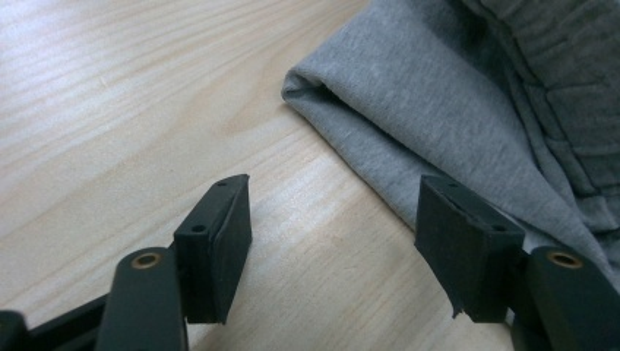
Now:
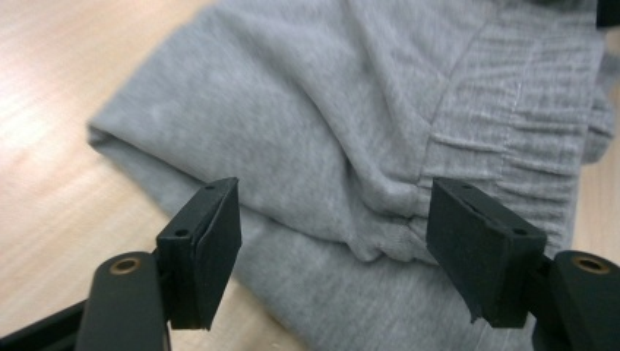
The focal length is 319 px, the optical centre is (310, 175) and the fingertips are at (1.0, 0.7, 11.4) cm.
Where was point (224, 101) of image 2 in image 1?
[449, 70]
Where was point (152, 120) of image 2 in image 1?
[373, 76]
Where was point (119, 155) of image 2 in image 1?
[314, 109]
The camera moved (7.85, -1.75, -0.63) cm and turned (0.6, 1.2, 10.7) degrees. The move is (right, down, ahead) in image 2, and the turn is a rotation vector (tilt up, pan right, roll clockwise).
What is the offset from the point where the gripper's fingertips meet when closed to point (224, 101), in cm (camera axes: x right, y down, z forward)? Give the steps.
Match in image 1: (449, 70)
Lens distortion: small
With the camera's turn undone = (449, 70) rotated by (-0.6, -1.2, -10.7) degrees = (419, 51)
Shift in x = 419 - 224 = 195 px
Pixels from centre = 419 - 310 = 109 px
Depth = (focal length * move right - pixels from centre * move ahead) / shift = (319 * 7.85 - 109 * (-0.63)) / 195 = (2504.15 - (-68.67)) / 195 = 2572.82 / 195 = 13.2 cm
Right of the camera = (x - centre x) * depth / focal length = (224 - 310) * 13.2 / 319 = -3.6 cm
Down from the camera = (y - centre y) * depth / focal length = (101 - 175) * 13.2 / 319 = -3.1 cm
Offset = (right, down, depth) - fingertips = (-3.6, -3.1, 13.2) - (1.0, 0.7, 11.4) = (-4.6, -3.8, 1.8) cm
Would closing now pinch that exact spot? no
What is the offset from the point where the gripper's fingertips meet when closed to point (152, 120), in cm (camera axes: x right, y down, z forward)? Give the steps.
Match in image 1: (373, 76)
Lens distortion: small
With the camera's turn undone = (373, 76) rotated by (-0.6, -1.2, -10.7) degrees = (347, 71)
Shift in x = 347 - 152 = 195 px
Pixels from centre = 347 - 310 = 37 px
Depth = (focal length * move right - pixels from centre * move ahead) / shift = (319 * 7.85 - 37 * (-0.63)) / 195 = (2504.15 - (-23.31)) / 195 = 2527.46 / 195 = 13.0 cm
Right of the camera = (x - centre x) * depth / focal length = (152 - 310) * 13.0 / 319 = -6.4 cm
Down from the camera = (y - centre y) * depth / focal length = (120 - 175) * 13.0 / 319 = -2.2 cm
Offset = (right, down, depth) - fingertips = (-6.4, -2.2, 13.0) - (1.0, 0.7, 11.4) = (-7.4, -2.9, 1.6) cm
Would closing now pinch that exact spot? no
